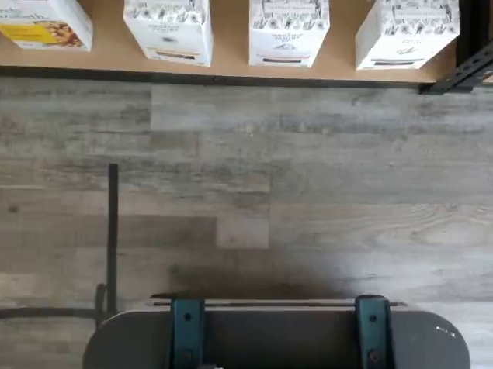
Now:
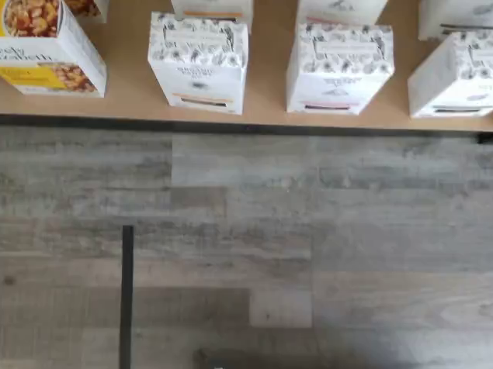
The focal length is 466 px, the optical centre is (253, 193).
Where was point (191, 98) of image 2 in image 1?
[164, 52]
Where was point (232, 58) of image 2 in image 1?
[193, 16]
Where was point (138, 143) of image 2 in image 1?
[121, 92]
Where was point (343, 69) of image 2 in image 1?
[286, 26]
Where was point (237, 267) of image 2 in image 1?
[207, 200]
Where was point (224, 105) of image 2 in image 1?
[193, 57]
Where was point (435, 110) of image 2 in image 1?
[374, 63]
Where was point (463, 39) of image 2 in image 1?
[388, 0]
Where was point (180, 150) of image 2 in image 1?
[158, 98]
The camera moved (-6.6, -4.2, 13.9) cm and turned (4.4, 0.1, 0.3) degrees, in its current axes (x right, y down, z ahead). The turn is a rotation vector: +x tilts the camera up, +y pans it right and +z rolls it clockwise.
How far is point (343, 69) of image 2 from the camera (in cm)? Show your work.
Match in image 1: (286, 26)
Lens distortion: small
With the camera's turn undone = (286, 26) rotated by (-4.4, -0.1, -0.3) degrees = (284, 65)
Parallax in x = 284 - 343 = -59 px
Pixels from centre = 284 - 253 = 31 px
Depth = (focal length × move right - pixels from centre × move ahead) / parallax = (466 × (-6.6) - 31 × 13.9) / (-59) = (-3075.6 - 430.9) / (-59) = -3506.5 / (-59) = 59.4 cm
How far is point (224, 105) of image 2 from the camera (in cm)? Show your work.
Match in image 1: (193, 57)
Lens distortion: small
With the camera's turn undone = (193, 57) rotated by (-4.4, -0.1, -0.3) degrees = (193, 95)
Parallax in x = 193 - 224 = -31 px
Pixels from centre = 193 - 253 = -60 px
Depth = (focal length × move right - pixels from centre × move ahead) / parallax = (466 × (-6.6) - (-60) × 13.9) / (-31) = (-3075.6 - (-834)) / (-31) = -2241.6 / (-31) = 72.3 cm
